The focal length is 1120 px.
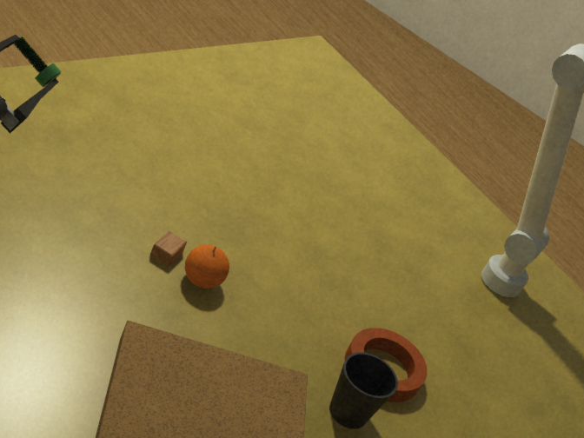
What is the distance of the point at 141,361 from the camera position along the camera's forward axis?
1350 millimetres

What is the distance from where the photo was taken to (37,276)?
1.446 metres

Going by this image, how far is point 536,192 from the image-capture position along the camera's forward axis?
5.521ft

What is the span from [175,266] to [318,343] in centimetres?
22.4

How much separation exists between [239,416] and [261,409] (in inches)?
1.31

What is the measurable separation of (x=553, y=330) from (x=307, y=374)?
1.665 ft

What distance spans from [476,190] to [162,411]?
0.878m

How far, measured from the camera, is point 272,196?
5.762 feet

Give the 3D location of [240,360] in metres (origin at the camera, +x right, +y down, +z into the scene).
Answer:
(-0.065, 0.178, 1.411)

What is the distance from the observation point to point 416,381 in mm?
1518

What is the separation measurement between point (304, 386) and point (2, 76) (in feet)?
2.331

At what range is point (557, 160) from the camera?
165.1 cm

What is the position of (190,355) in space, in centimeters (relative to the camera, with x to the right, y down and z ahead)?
(-12.5, 16.9, 138.6)

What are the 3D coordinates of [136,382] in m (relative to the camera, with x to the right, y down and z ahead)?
(-0.184, 0.193, 1.322)

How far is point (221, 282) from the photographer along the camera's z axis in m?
1.526

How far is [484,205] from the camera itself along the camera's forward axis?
6.431ft

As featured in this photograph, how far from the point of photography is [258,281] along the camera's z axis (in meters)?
1.594
